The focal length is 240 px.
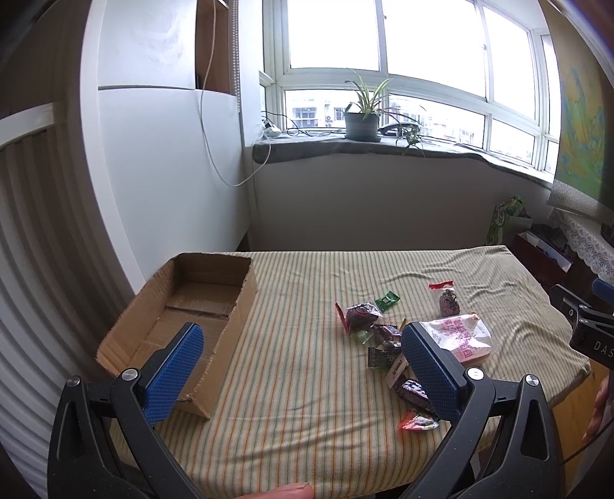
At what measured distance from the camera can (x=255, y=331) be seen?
1.040 feet

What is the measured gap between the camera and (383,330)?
0.273m

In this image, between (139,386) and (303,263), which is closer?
(139,386)

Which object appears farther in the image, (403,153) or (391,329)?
(403,153)

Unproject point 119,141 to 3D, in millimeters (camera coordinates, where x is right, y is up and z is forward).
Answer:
(-263, 164, 236)

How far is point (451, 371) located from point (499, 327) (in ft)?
1.175

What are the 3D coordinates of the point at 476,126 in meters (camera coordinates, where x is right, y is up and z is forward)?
(1.265, 0.935, 1.178)

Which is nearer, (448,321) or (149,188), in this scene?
(448,321)

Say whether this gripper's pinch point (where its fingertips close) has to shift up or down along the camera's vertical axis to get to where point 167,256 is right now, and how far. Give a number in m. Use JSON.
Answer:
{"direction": "up", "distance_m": 0.032}

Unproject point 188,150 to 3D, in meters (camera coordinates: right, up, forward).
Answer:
(-0.247, 0.229, 0.440)

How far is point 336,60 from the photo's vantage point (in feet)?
3.582

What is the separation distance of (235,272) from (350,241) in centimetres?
61.7

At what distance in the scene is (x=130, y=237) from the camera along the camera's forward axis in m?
0.288

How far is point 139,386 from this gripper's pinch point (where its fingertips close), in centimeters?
9.2

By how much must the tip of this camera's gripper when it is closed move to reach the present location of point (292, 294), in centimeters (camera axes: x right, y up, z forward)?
(-1.5, -3.0, 25.2)

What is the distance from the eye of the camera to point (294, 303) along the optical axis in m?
0.365

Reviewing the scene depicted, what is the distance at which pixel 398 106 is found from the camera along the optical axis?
4.011ft

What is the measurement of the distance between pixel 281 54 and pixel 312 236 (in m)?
1.195

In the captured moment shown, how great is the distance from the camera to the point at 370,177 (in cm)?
78.0

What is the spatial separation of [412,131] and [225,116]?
2.002 ft

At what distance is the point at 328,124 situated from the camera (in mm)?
1328

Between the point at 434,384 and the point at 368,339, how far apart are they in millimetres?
231

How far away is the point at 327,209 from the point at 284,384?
2.291 feet

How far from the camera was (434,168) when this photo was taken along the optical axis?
0.730m

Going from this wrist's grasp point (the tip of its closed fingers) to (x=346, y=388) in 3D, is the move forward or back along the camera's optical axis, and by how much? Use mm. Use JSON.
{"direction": "forward", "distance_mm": 108}

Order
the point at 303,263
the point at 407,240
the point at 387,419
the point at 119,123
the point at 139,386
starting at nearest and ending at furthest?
the point at 139,386
the point at 387,419
the point at 119,123
the point at 303,263
the point at 407,240

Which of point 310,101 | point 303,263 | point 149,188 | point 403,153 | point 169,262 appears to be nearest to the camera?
point 149,188
